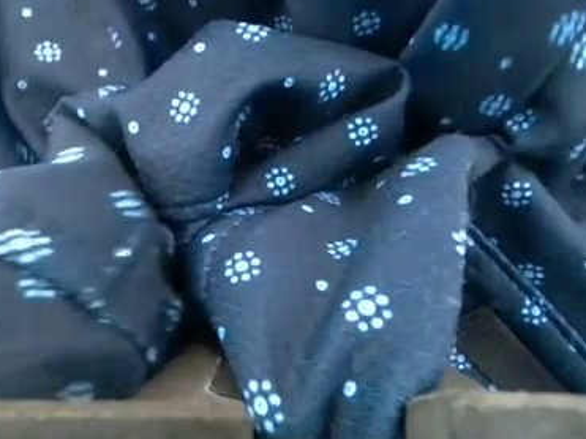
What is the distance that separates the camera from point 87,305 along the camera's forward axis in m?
0.072

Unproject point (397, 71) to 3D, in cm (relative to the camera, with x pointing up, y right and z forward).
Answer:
(2.9, 2.0, 10.3)

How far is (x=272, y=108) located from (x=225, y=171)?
17 mm

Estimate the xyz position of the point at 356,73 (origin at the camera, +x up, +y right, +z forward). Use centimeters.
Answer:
(2.8, 1.2, 10.1)

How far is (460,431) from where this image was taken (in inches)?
1.84

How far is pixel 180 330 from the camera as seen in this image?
0.083 m

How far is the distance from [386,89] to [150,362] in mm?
67

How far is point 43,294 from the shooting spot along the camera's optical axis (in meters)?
0.070

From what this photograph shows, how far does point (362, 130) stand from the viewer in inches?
3.86

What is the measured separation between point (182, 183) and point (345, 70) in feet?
0.127

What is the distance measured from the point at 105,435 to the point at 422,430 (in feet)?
0.110

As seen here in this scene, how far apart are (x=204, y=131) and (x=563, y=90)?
74 millimetres

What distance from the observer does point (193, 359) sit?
7.1 centimetres

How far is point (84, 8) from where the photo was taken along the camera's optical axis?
123 millimetres

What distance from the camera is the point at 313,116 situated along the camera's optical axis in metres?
0.101

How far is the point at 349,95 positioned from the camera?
10.1cm

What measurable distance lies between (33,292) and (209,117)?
0.042m

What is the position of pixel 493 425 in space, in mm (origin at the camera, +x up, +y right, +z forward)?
(-16, 16, 43)
